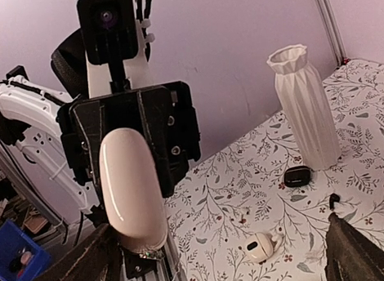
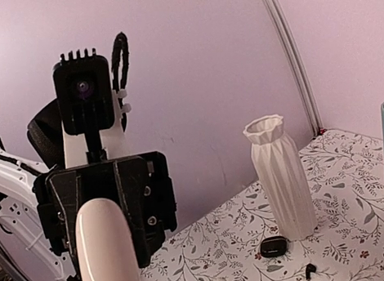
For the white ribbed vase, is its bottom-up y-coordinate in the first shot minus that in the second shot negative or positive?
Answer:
positive
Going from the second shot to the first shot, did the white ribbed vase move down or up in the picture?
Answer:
up
